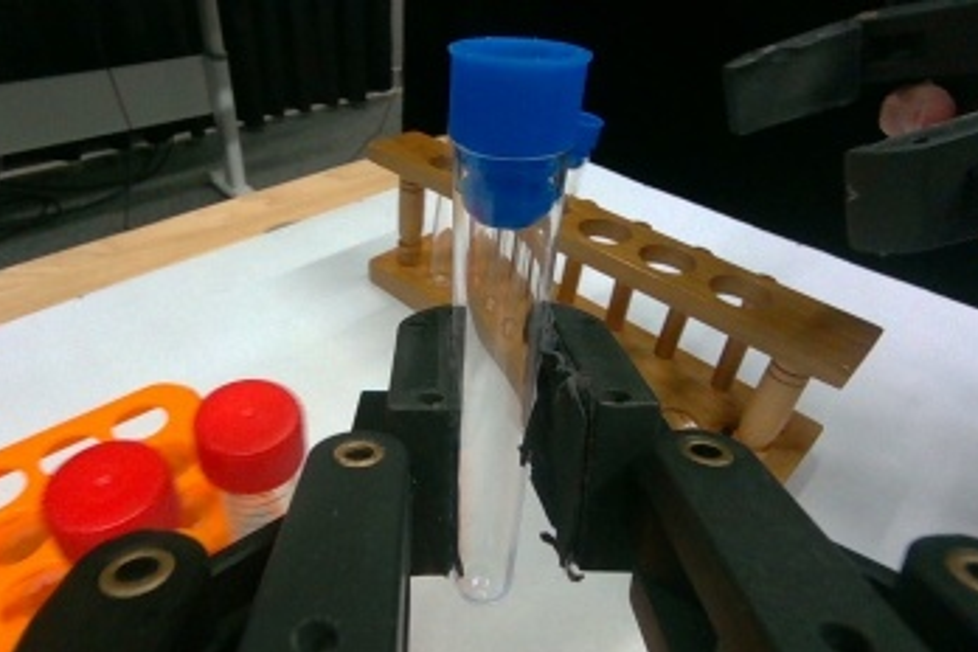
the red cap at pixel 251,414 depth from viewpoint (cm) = 12
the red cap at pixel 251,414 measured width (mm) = 18
